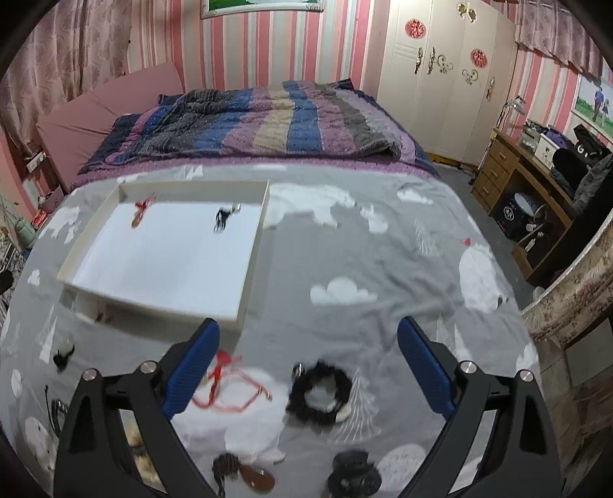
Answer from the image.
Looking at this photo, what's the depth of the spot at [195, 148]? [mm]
1013 mm, roughly.

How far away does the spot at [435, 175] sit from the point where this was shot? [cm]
Depth: 104 cm.

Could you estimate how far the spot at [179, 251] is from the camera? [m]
About 0.31 m from the camera.

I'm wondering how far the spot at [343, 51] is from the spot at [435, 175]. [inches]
~82 in

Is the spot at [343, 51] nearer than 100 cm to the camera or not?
Nope.

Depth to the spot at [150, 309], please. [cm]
Approximately 22 cm.

